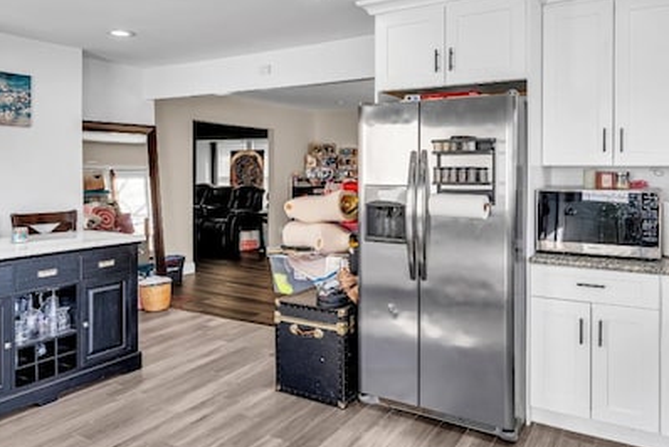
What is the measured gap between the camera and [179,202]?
6846 mm

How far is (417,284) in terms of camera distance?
2880mm

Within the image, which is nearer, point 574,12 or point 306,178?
point 574,12

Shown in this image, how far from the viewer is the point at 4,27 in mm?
4135

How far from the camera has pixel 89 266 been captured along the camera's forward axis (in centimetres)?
346

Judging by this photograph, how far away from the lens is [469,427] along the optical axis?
9.30 feet

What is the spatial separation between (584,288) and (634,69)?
120 centimetres

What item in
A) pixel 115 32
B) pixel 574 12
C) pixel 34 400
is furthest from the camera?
pixel 115 32

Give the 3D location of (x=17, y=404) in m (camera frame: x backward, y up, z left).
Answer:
(-3.22, -1.00, 1.75)

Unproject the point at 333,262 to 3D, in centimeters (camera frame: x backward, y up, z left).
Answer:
(-339, -25, -1)

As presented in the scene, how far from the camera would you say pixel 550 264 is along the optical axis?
268 centimetres

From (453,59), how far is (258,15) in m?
1.52

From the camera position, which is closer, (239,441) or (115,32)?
(239,441)

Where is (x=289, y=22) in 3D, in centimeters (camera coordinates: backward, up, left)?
(-377, 147, 32)

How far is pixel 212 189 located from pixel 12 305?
5.07m

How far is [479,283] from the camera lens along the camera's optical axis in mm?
2672

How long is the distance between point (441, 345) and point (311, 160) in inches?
262

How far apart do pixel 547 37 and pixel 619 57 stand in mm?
413

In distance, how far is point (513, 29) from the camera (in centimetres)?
266

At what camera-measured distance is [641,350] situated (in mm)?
2473

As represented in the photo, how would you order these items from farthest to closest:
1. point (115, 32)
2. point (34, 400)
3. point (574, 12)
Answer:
point (115, 32) → point (34, 400) → point (574, 12)

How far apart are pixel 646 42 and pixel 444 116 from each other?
3.75 feet

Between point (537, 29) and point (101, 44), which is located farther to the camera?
point (101, 44)
